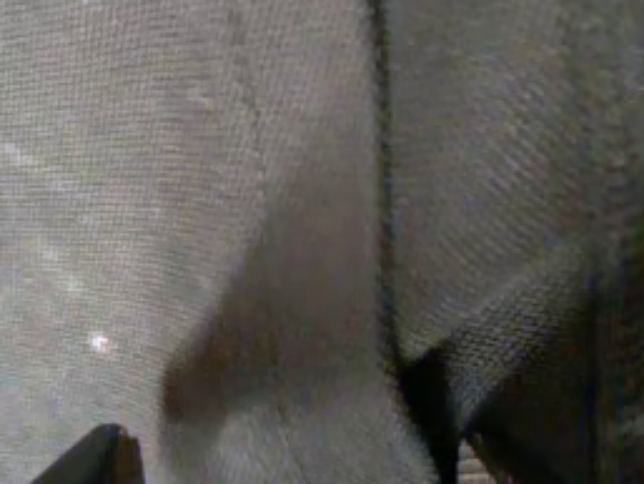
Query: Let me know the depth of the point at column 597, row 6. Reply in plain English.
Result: Estimated at 6.6 cm.
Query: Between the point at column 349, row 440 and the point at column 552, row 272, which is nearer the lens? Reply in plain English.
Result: The point at column 552, row 272 is nearer the lens.
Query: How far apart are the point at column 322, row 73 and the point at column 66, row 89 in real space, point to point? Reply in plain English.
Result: That's roughly 3.2 cm.
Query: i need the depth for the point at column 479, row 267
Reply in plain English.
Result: 8.2 cm or so.
